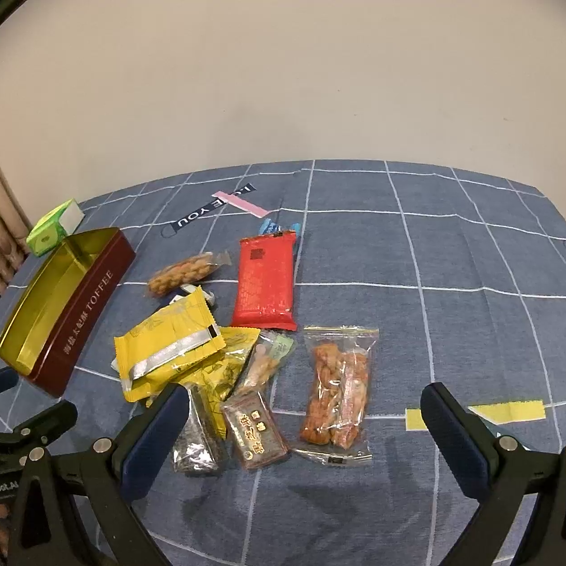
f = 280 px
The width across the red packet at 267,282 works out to 5 cm.
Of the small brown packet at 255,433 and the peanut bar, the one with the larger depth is the peanut bar.
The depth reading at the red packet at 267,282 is 25 cm.
